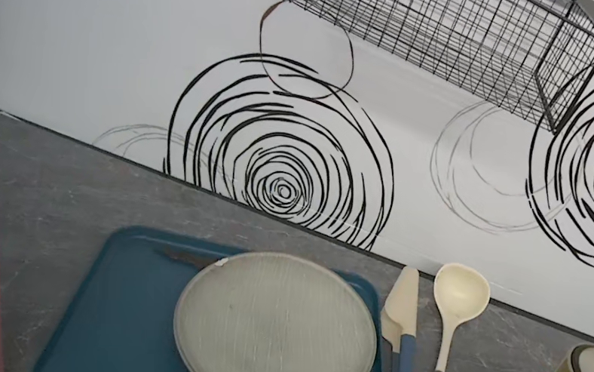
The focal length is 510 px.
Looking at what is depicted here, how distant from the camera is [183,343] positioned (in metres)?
0.51

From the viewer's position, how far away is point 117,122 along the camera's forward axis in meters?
0.77

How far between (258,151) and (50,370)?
0.35 m

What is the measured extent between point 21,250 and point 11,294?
55mm

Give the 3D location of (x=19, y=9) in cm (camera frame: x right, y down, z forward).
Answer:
(-32.0, -20.0, 74.1)

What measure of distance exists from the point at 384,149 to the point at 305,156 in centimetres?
11.1

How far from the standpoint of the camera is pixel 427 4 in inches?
22.70

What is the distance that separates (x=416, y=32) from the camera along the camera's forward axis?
59.9 cm

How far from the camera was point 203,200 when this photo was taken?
28.30 inches

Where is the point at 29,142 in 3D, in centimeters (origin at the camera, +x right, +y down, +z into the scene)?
(-30.9, -4.8, 73.0)

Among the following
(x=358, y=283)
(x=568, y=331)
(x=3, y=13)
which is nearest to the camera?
(x=358, y=283)

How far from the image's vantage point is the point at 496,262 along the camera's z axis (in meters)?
0.70

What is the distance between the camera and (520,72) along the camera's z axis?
0.57 metres

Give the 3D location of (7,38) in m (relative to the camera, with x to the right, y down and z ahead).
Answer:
(-0.344, -0.171, 0.762)

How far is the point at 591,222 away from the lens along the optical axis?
0.64 metres

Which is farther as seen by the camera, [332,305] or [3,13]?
[3,13]

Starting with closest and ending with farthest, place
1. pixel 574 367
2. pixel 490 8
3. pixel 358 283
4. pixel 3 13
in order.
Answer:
pixel 574 367, pixel 490 8, pixel 358 283, pixel 3 13

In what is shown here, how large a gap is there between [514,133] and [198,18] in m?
0.42

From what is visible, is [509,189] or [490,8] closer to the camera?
[490,8]

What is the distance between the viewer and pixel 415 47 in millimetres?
613

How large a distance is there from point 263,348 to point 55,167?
13.49 inches

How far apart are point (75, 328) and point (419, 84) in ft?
1.44

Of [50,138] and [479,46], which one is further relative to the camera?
[50,138]
